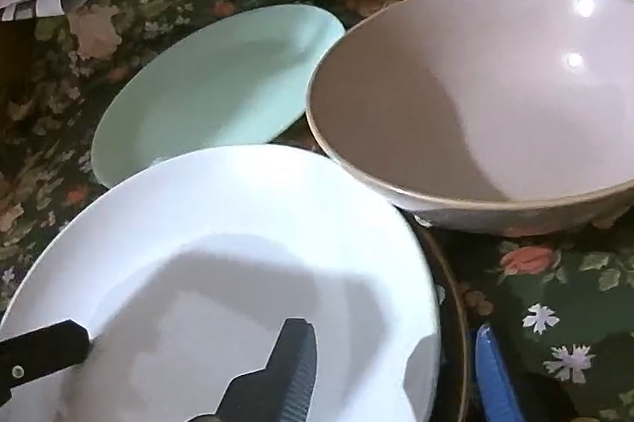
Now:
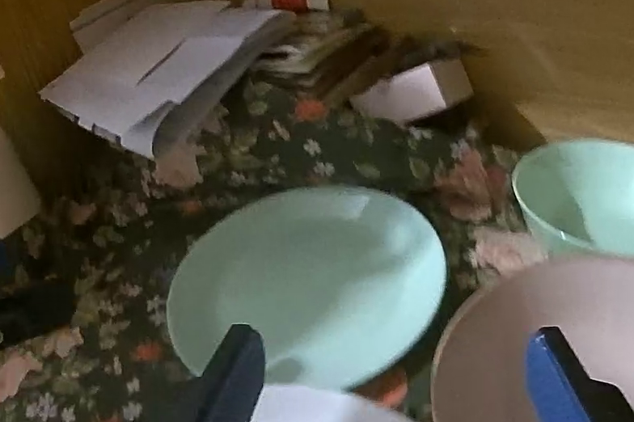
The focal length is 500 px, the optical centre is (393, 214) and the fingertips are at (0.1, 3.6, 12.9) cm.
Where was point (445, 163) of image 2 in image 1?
out of view
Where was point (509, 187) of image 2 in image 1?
out of view
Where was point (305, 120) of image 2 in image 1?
out of view
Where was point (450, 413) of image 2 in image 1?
[334, 124]
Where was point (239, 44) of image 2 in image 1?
out of view
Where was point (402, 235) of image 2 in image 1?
[307, 31]
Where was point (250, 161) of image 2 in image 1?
[158, 5]
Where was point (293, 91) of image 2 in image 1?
out of view
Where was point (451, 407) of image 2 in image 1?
[336, 119]
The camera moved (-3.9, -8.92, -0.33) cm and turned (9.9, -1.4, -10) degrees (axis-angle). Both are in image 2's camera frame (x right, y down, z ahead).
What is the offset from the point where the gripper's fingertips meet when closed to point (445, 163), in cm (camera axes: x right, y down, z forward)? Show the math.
Same point in image 1: out of view, so can't triangulate
Depth by eye ≈ 35.0 cm
Right of the camera = (x − centre x) × depth / focal length = (445 − 393) × 35.0 / 500 = 3.6 cm
Down from the camera = (y − centre y) × depth / focal length = (163 − 214) × 35.0 / 500 = -3.6 cm
Offset = (right, down, depth) − fingertips = (3.6, -3.6, 35.0) − (0.1, 3.6, 12.9) = (3.5, -7.2, 22.1) cm
Between the fingers? no
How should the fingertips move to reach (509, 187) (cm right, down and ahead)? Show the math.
Same point in image 1: out of view, so can't triangulate
Depth by eye ≈ 36.5 cm
Right of the camera = (x − centre x) × depth / focal length = (509 − 393) × 36.5 / 500 = 8.5 cm
Down from the camera = (y − centre y) × depth / focal length = (187 − 214) × 36.5 / 500 = -2.0 cm
Offset = (right, down, depth) − fingertips = (8.5, -2.0, 36.5) − (0.1, 3.6, 12.9) = (8.4, -5.6, 23.6) cm
Between the fingers? no
